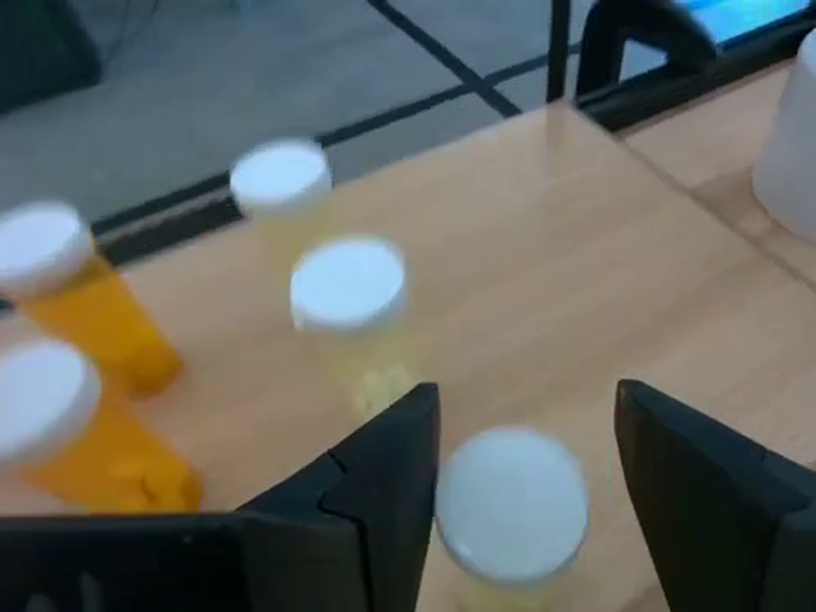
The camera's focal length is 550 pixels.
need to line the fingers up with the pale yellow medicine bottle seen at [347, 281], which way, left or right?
Left!
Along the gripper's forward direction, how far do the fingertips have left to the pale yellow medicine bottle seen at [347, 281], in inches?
About 0.9 in.
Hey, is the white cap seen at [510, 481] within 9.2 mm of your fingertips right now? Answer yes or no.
No
